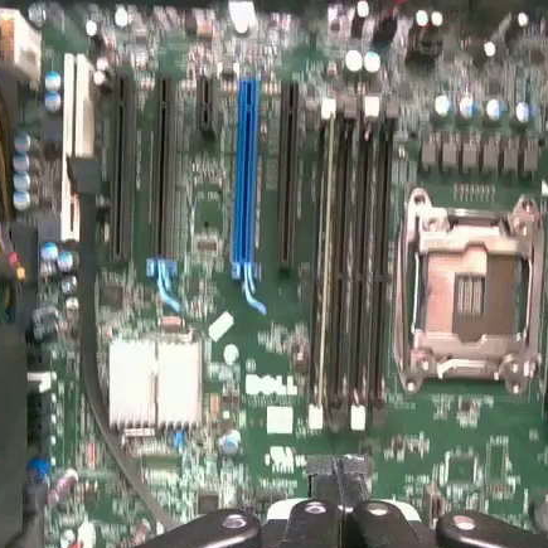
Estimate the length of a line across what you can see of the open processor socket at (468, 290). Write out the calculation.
Real span ≈ 8.5 cm
Opposite edges: (465, 376), (472, 210)
Apparent span = √((472 − 465)² + (376 − 210)²) = 166 px
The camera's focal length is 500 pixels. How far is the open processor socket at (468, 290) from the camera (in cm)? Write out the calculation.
Distance = focal length × real span / apparent span = 500 × 8.5 / 166 = 25.6 cm
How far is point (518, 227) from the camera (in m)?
0.251
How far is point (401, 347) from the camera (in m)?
0.253
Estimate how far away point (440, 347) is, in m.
0.252
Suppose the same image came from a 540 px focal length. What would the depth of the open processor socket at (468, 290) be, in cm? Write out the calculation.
Distance = focal length × real span / apparent span = 540 × 8.5 / 166 = 27.7 cm
